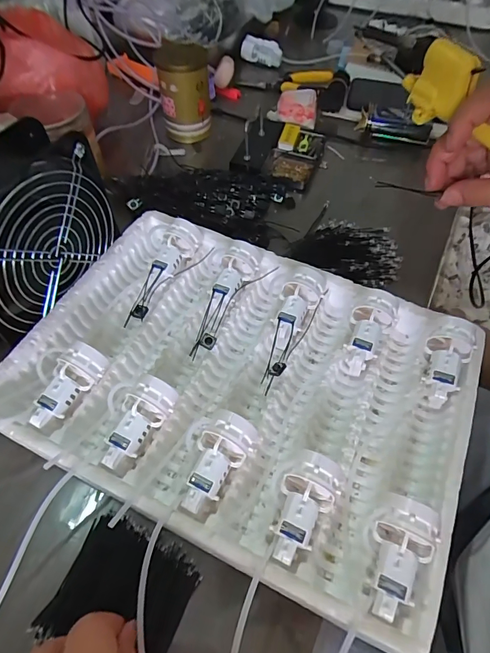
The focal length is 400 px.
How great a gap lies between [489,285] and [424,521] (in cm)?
59.7

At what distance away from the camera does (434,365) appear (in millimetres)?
322

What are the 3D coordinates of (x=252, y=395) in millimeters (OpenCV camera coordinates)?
(6, 60, 343)

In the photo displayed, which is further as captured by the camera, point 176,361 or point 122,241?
point 122,241

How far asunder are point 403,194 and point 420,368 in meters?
0.388

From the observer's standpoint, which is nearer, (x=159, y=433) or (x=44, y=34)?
(x=159, y=433)

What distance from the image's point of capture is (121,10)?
22.52 inches

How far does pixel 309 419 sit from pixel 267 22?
27.06 inches

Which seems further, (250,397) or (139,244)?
(139,244)

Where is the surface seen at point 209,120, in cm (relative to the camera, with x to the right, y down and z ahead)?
(-4.9, -28.2, 54.3)

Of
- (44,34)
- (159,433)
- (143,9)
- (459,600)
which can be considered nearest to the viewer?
(159,433)

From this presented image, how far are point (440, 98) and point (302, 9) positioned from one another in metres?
0.583

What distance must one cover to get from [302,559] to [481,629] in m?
0.157

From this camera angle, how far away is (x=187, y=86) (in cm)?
48.9

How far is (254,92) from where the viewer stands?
2.061 feet

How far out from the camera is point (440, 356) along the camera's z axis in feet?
1.061

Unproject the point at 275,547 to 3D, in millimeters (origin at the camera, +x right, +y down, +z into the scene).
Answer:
(19, 139, 251)

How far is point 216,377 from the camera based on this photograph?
13.73 inches

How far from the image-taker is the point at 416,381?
1.075 feet

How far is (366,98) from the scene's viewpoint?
2.020 feet

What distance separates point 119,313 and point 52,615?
0.741 feet

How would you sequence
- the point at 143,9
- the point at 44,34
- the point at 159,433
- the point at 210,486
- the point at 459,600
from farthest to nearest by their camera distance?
1. the point at 143,9
2. the point at 44,34
3. the point at 459,600
4. the point at 159,433
5. the point at 210,486

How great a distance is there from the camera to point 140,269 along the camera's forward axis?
0.417 metres
